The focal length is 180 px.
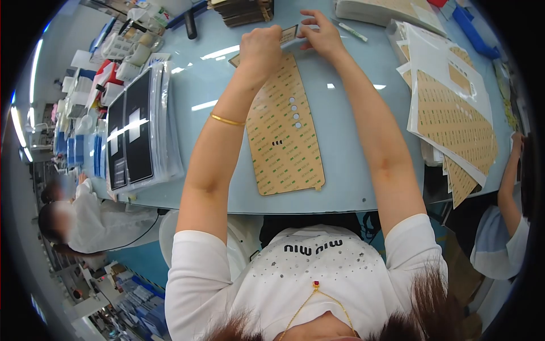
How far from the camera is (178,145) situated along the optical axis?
1.228ft

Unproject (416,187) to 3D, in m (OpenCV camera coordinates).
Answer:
(0.223, 0.016, 0.192)

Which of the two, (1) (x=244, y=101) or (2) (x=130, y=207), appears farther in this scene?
(2) (x=130, y=207)

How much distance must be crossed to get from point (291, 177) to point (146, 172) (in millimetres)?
319

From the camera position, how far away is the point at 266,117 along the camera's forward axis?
0.328 m

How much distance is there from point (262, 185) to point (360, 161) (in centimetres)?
19.6

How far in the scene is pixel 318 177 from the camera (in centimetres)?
31.5

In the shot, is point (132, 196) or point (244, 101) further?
point (132, 196)

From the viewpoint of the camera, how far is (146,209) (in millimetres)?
830

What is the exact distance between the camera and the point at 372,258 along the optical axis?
20.0 cm

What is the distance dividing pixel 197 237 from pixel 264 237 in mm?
415

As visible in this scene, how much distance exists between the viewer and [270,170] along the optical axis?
1.101 feet

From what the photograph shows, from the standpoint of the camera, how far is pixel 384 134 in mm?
224

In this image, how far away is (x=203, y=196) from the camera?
243mm

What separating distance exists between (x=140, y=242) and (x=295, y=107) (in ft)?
3.707

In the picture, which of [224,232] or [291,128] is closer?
[224,232]

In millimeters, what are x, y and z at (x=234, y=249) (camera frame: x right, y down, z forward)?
(-132, 273, 618)

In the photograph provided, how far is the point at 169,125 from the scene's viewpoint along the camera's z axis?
35.6 centimetres

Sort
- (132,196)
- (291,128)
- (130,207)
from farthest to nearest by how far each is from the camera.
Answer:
(130,207) > (132,196) > (291,128)

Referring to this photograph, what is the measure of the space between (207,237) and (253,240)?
633mm

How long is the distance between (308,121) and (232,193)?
0.219 meters

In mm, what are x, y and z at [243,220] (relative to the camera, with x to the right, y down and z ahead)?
(-124, 207, 823)

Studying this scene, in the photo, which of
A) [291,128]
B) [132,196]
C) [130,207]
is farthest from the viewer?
[130,207]
